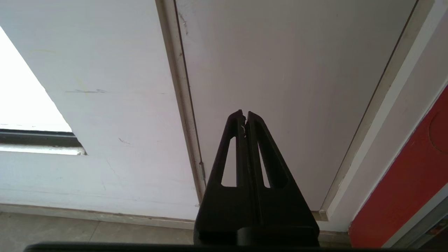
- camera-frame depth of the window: 89.4 cm
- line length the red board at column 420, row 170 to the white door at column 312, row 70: 38.3 cm
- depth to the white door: 58.0 cm
